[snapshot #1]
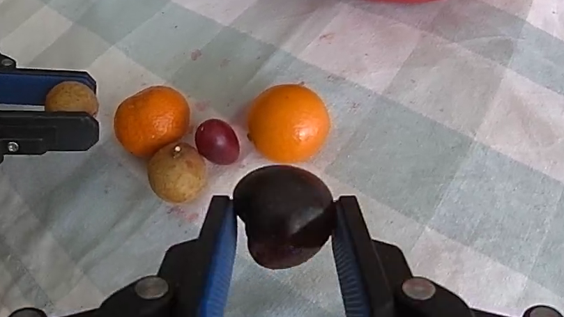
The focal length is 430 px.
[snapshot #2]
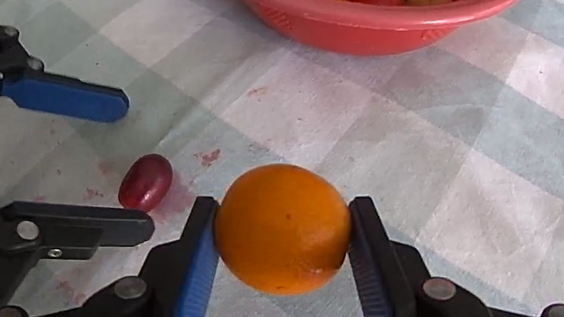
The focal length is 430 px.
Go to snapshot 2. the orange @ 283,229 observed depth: 10 centimetres
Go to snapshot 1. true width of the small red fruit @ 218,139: 2 centimetres
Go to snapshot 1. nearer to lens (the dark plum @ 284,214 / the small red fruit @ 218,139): the dark plum
